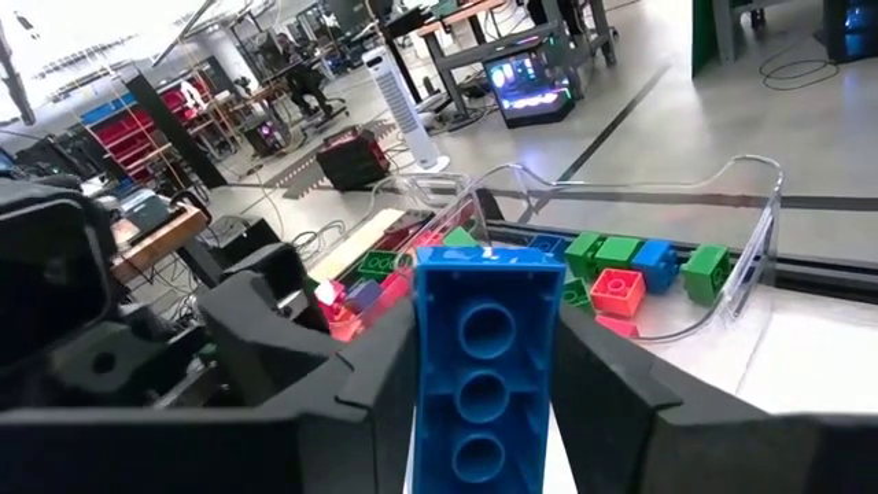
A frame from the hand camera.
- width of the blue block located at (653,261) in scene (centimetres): 3
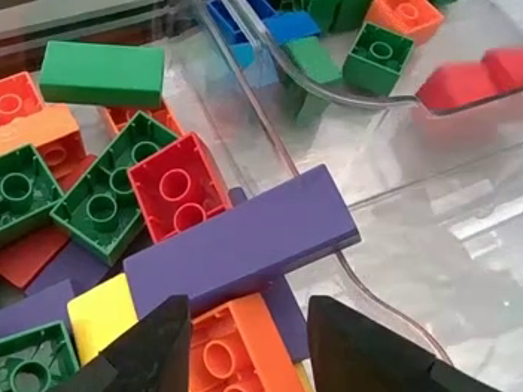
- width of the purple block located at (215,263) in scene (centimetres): 3
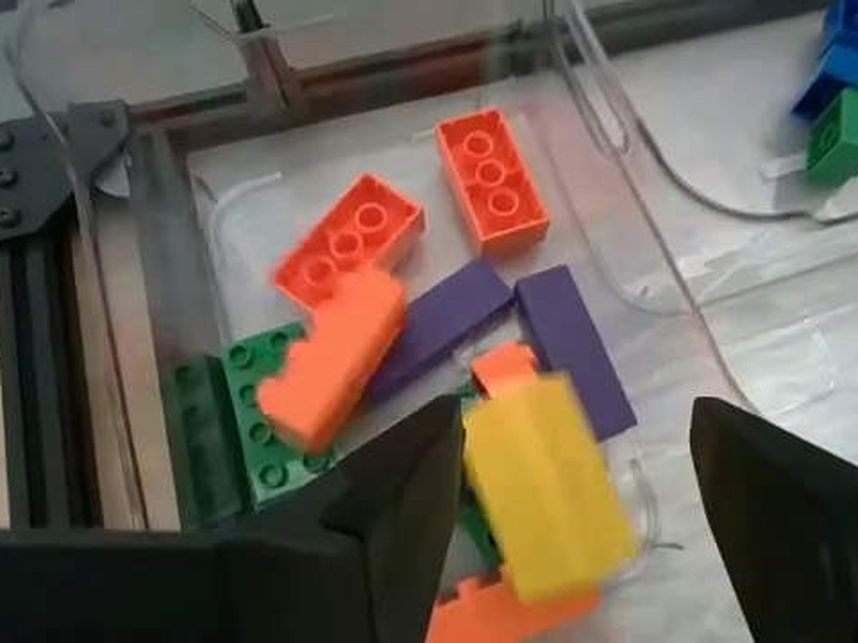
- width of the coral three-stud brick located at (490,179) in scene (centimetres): 4
